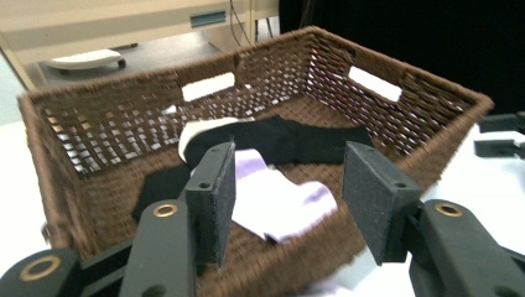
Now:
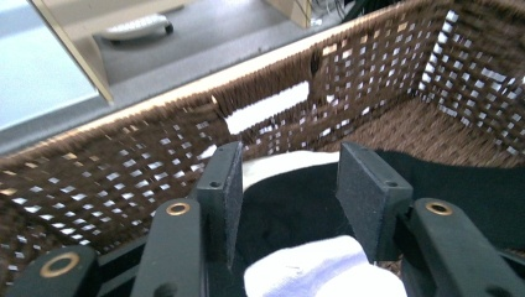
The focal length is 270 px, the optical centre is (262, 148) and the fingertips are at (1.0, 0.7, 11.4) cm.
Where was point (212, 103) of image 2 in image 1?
[175, 75]
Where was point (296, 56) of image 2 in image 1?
[224, 55]
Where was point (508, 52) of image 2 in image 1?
[340, 62]
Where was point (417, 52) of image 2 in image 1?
[301, 65]
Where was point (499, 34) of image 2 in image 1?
[335, 53]
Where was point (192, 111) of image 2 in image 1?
[162, 79]
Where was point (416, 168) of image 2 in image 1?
[300, 128]
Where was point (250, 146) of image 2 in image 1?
[196, 109]
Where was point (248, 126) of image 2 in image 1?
[196, 97]
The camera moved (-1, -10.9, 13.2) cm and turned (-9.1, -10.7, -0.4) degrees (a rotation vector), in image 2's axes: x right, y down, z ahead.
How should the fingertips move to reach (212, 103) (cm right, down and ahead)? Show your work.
Match in image 1: (175, 75)
Lens distortion: small
Corrected for the turn = (175, 75) rotated by (9.1, 10.7, 0.4) degrees = (226, 30)
Disparity in y = 30 − 103 = -73 px
Pixels from centre = 30 − 148 = -118 px
Depth = (focal length × move down − pixels from centre × move ahead) / disparity = (270 × (-10.9) − (-118) × 13.2) / (-73) = (-2943 − (-1557.6)) / (-73) = -1385.4 / (-73) = 19.0 cm
Right of the camera = (x − centre x) × depth / focal length = (212 − 262) × 19.0 / 270 = -3.5 cm
Down from the camera = (y − centre y) × depth / focal length = (103 − 148) × 19.0 / 270 = -3.2 cm
Offset = (right, down, depth) − fingertips = (-3.5, -3.2, 19.0) − (1.0, 0.7, 11.4) = (-4.5, -3.9, 7.6) cm
Between the fingers? no
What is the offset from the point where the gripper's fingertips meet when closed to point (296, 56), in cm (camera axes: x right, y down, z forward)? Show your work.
Match in image 1: (224, 55)
Lens distortion: small
Corrected for the turn = (224, 55) rotated by (9.1, 10.7, 0.4) degrees = (275, 5)
Disparity in y = 5 − 56 = -51 px
Pixels from centre = 5 − 148 = -143 px
Depth = (focal length × move down − pixels from centre × move ahead) / disparity = (270 × (-10.9) − (-143) × 13.2) / (-51) = (-2943 − (-1887.6)) / (-51) = -1055.4 / (-51) = 20.7 cm
Right of the camera = (x − centre x) × depth / focal length = (296 − 262) × 20.7 / 270 = 2.6 cm
Down from the camera = (y − centre y) × depth / focal length = (56 − 148) × 20.7 / 270 = -7.1 cm
Offset = (right, down, depth) − fingertips = (2.6, -7.1, 20.7) − (1.0, 0.7, 11.4) = (1.6, -7.8, 9.3) cm
Between the fingers? no
